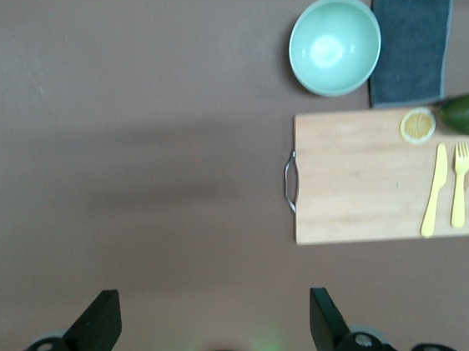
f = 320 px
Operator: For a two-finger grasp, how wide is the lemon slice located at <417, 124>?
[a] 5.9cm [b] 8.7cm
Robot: a
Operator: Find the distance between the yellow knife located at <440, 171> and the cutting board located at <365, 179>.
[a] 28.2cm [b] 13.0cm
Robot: b
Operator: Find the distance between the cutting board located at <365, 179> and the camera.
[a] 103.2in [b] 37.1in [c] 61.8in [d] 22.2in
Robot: d
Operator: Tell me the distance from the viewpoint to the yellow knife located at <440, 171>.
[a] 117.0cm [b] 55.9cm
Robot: b
